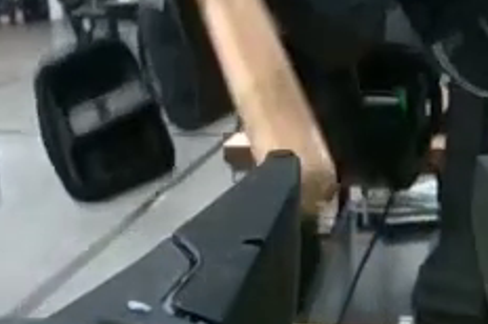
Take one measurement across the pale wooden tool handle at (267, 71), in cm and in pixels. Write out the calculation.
Physical span ~ 1.7 cm
Edge pixels: (227, 88), (290, 62)
Span in the image = sqrt((290 - 227)**2 + (88 - 62)**2) = 68 px
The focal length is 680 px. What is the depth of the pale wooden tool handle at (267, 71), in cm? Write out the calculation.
Distance from the camera = focal length * physical span / span in the image = 680 * 1.7 / 68 = 17.0 cm
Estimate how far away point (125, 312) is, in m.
0.06
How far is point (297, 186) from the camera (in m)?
0.10
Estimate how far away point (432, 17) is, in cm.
27.7
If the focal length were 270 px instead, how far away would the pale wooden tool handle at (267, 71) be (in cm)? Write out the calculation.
Distance from the camera = focal length * physical span / span in the image = 270 * 1.7 / 68 = 6.8 cm
